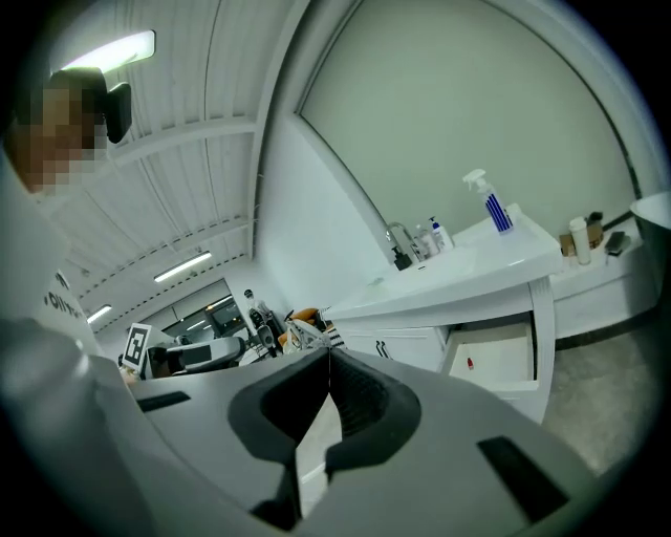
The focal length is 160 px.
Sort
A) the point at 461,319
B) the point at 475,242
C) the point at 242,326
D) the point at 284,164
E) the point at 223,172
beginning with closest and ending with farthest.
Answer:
the point at 461,319
the point at 475,242
the point at 284,164
the point at 223,172
the point at 242,326

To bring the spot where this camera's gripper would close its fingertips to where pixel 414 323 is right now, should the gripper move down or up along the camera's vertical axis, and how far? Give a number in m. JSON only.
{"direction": "down", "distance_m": 0.117}

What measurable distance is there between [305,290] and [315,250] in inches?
34.85

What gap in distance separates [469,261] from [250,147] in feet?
7.941

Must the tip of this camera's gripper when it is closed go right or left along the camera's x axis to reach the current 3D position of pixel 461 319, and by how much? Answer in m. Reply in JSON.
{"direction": "right", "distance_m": 0.352}

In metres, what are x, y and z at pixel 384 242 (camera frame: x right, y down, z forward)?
(0.355, -0.208, 1.065)

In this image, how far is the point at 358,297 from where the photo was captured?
0.850 metres

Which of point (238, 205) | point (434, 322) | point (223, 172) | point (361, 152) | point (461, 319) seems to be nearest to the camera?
point (461, 319)

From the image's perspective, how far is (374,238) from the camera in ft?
3.411

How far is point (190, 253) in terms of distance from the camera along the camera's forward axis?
2542mm

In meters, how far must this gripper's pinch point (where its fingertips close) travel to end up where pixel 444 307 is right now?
0.416

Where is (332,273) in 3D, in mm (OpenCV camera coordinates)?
(-6, 8, 1620)

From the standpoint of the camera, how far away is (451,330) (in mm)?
451

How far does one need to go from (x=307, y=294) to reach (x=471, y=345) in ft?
7.138

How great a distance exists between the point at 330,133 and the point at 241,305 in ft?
13.413

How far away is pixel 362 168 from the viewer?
41.08 inches

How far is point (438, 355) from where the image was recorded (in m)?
0.447

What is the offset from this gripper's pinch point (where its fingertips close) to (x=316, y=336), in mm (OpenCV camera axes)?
(-172, 604, 1455)

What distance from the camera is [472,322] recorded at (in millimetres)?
426

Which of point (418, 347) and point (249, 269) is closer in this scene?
point (418, 347)

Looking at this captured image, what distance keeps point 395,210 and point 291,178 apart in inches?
43.56

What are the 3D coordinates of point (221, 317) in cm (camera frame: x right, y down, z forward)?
(-285.9, 114.6, 348.4)

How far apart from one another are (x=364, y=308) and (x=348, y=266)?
0.809 m

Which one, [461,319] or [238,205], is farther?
[238,205]

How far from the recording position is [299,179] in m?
1.378

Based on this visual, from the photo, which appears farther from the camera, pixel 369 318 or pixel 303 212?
pixel 303 212

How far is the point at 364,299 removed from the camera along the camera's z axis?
71.9 centimetres
